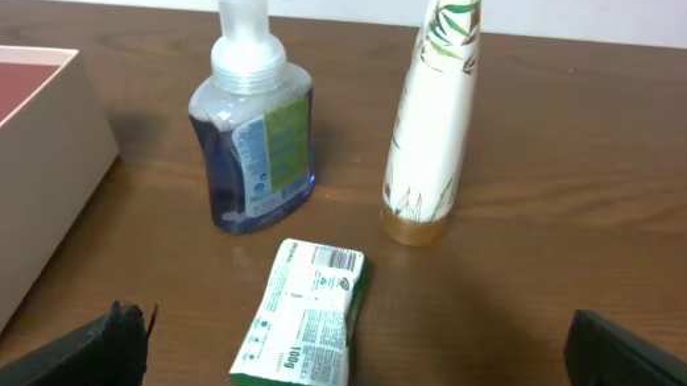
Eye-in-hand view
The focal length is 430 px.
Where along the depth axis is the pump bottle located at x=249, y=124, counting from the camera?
24 cm

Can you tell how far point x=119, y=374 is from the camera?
9 cm

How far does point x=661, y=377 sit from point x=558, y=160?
34 cm

